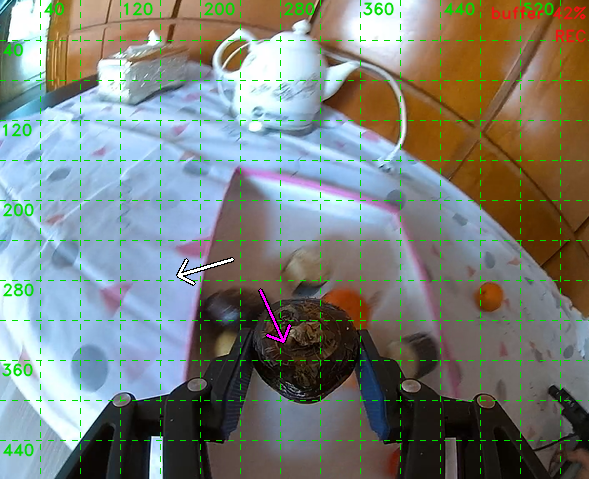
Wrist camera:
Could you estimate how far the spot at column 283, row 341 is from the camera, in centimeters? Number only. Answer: 9.5
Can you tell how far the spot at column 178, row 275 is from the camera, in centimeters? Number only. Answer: 18.1
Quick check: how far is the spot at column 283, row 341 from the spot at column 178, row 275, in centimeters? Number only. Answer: 12.0
